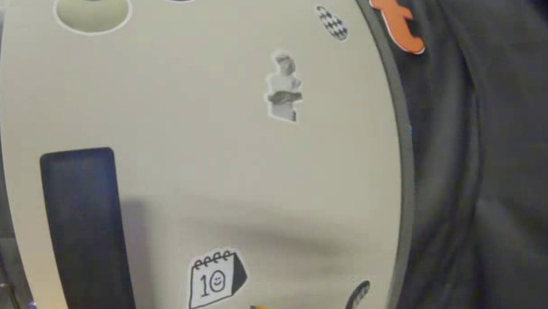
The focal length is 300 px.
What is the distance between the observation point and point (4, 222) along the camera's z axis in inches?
23.15

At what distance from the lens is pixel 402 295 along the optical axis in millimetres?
937

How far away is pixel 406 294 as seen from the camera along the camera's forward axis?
93.3cm

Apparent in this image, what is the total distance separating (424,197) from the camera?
916 millimetres

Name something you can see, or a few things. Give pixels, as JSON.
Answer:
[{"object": "cabinet door", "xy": [202, 159]}]

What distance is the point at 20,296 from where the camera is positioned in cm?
55.9

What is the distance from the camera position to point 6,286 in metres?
0.540
